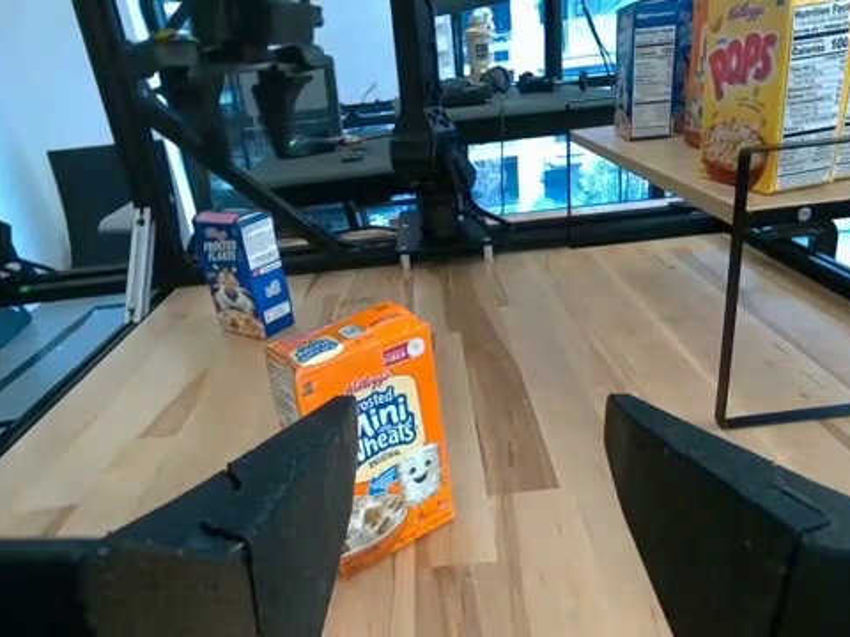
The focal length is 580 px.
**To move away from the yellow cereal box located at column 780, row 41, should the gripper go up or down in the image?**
down

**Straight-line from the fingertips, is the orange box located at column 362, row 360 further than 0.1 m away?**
yes

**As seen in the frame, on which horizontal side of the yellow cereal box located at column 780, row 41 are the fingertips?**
left

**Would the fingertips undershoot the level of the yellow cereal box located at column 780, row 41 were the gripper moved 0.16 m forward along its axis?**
yes

